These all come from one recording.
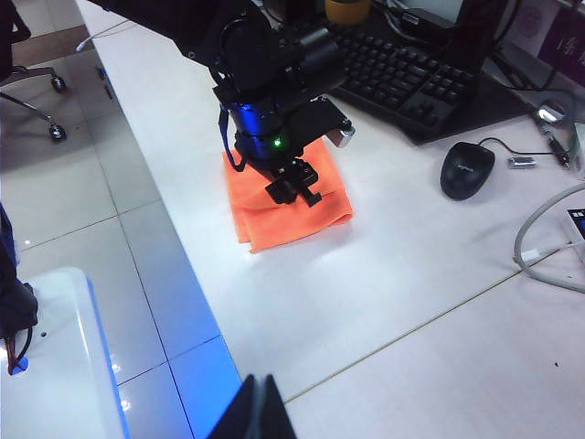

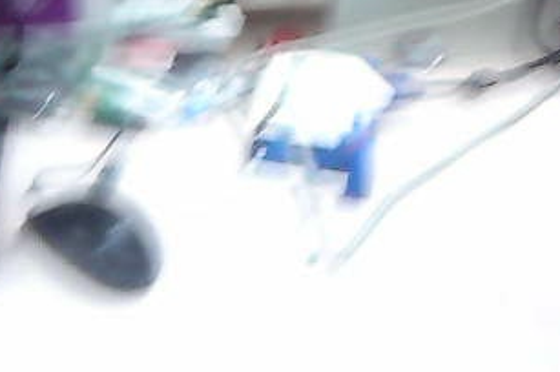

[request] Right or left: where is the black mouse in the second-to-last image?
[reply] right
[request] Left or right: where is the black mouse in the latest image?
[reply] left
